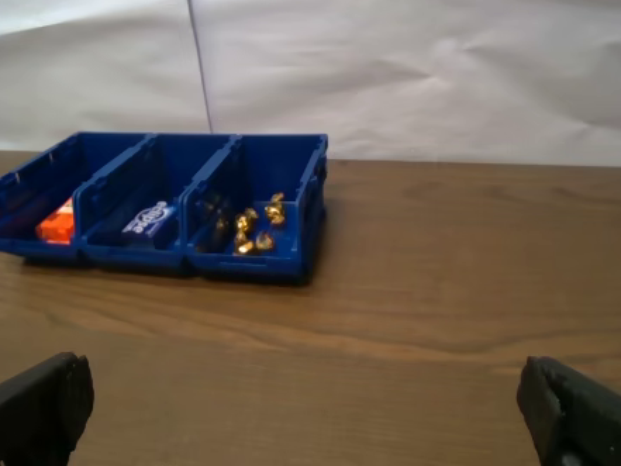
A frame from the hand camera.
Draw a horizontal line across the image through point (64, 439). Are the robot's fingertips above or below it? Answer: In the image, the robot's fingertips are above point (64, 439).
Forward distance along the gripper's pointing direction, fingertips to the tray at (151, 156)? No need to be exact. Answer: 15 inches more.
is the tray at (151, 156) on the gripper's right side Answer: No
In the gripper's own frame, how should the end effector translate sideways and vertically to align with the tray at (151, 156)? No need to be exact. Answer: Go 7 inches left and 4 inches down.
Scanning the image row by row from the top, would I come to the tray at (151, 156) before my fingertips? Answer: Yes.
